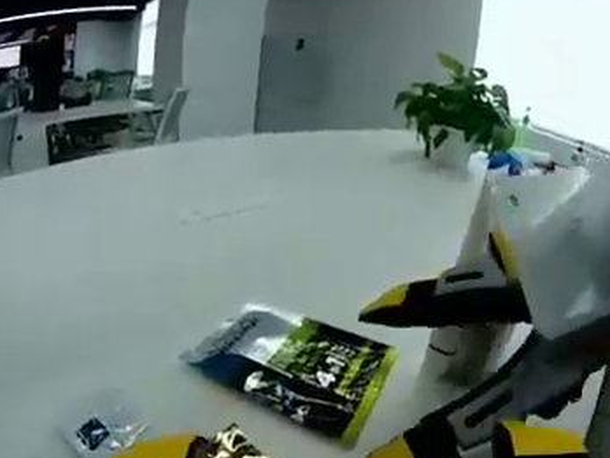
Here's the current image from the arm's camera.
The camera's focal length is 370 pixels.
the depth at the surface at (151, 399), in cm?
About 25.5 cm
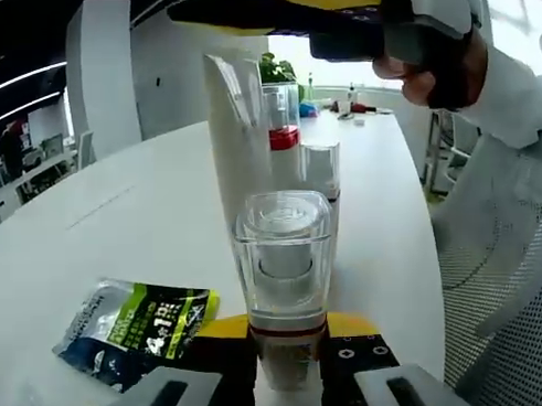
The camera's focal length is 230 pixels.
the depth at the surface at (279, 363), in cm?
About 8.8 cm
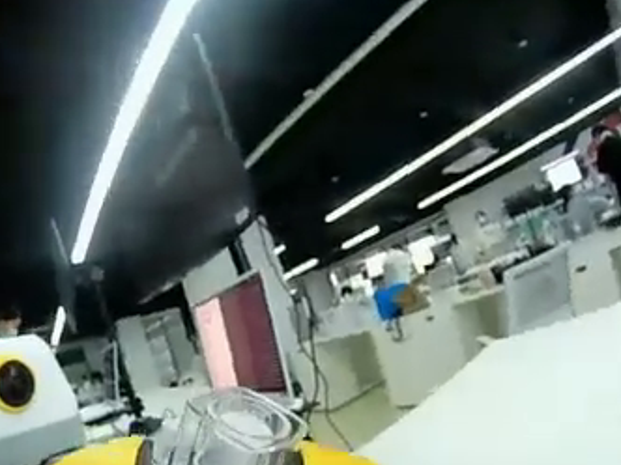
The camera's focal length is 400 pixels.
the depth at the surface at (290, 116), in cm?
About 330.9 cm
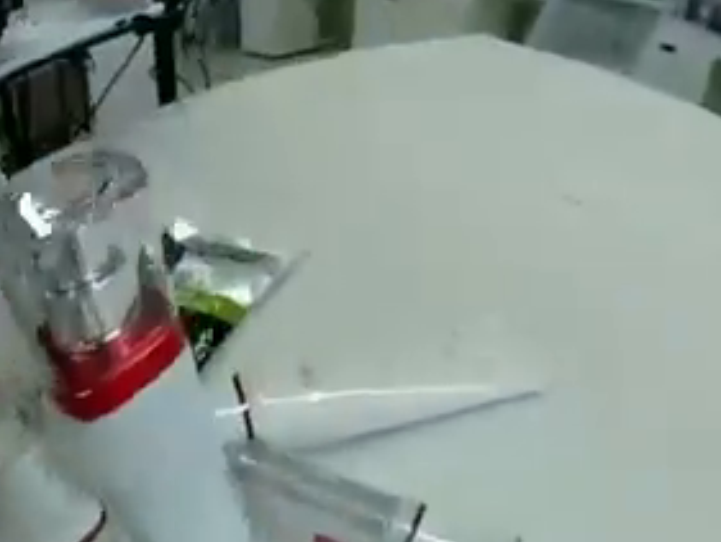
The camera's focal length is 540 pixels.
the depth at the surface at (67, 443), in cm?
About 12.3 cm
